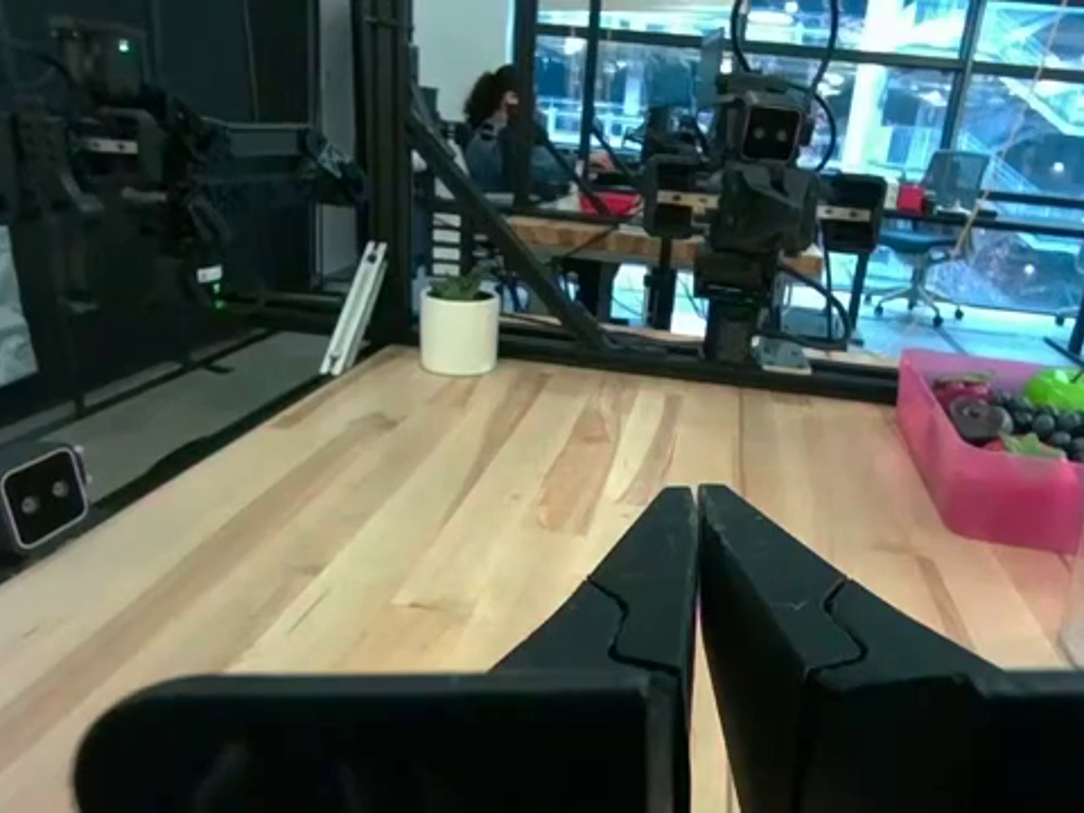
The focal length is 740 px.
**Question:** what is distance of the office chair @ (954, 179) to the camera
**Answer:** Maybe 4596 mm.

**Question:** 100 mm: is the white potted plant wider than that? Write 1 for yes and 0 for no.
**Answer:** 0

